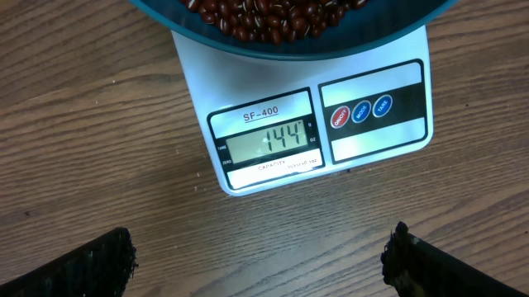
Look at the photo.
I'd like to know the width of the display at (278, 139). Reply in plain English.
A grasp on the display at (278, 139) requires a jaw opening of about 17 mm.
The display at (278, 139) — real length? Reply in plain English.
Lengthwise, the display at (278, 139) comes in at around 52 mm.
